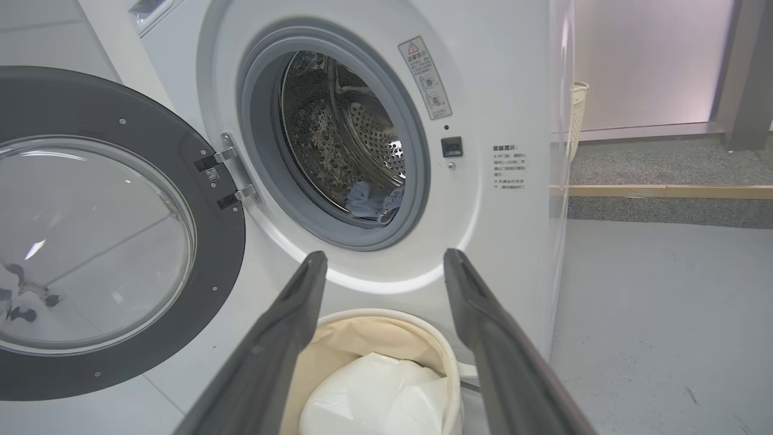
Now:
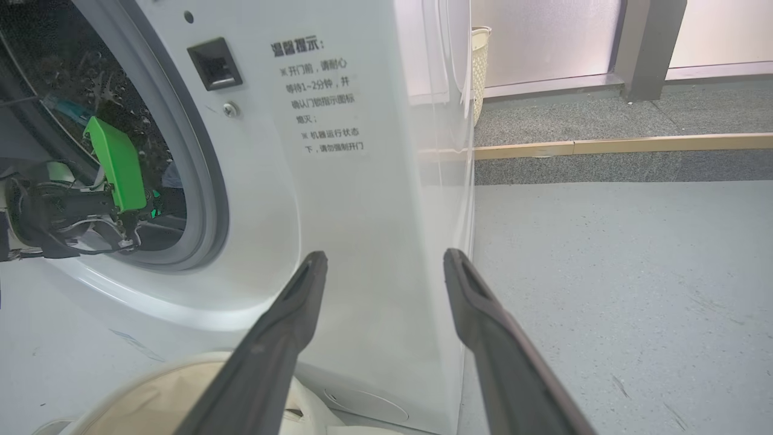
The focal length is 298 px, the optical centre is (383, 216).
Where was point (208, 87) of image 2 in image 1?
[444, 155]
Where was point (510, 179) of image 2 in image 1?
[601, 215]
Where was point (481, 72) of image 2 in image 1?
[578, 120]
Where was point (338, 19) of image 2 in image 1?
[525, 140]
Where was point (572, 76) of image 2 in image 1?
[672, 123]
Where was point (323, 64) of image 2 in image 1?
[515, 155]
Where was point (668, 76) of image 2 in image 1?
[771, 127]
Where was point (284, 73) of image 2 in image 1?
[495, 156]
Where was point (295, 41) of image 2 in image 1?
[505, 146]
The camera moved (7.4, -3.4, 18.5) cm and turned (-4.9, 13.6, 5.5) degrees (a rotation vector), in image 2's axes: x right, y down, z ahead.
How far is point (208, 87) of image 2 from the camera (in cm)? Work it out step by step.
Same point in image 1: (444, 155)
Lens distortion: small
Corrected for the turn = (444, 155) rotated by (4.9, -13.6, -5.5) degrees = (366, 127)
Shift in x = 366 - 208 = 158 px
Pixels from centre = 366 - 383 = -17 px
Depth = (focal length * move right - pixels from centre * move ahead) / shift = (298 * 7.4 - (-17) * 18.5) / 158 = (2205.2 - (-314.5)) / 158 = 2519.7 / 158 = 15.9 cm
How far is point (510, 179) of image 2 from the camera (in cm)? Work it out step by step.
Same point in image 1: (601, 215)
Lens distortion: small
Corrected for the turn = (601, 215) rotated by (4.9, -13.6, -5.5) degrees = (506, 176)
Shift in x = 506 - 510 = -4 px, too small to triangulate
Depth by eye: about 82.7 cm
